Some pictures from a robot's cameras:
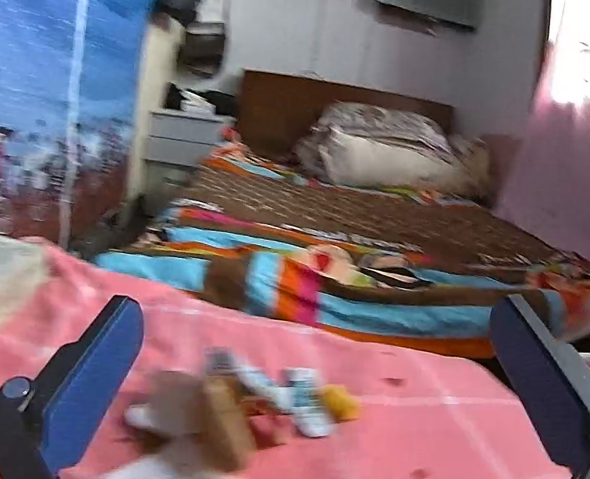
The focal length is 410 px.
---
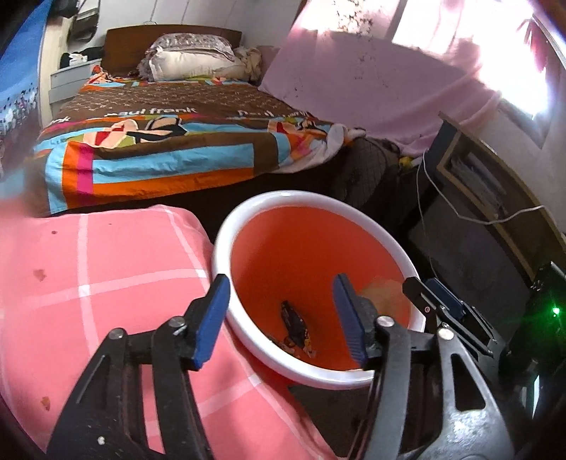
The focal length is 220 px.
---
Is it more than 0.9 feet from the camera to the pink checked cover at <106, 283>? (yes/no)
no
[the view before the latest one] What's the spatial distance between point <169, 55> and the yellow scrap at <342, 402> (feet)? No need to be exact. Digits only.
8
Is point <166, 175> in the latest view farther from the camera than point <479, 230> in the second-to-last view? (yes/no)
no
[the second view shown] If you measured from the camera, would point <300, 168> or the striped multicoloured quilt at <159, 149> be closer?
striped multicoloured quilt at <159, 149>
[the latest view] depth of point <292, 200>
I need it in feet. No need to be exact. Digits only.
1
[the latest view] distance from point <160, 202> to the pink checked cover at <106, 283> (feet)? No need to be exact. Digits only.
1
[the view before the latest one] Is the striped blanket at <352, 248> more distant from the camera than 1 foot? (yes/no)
yes
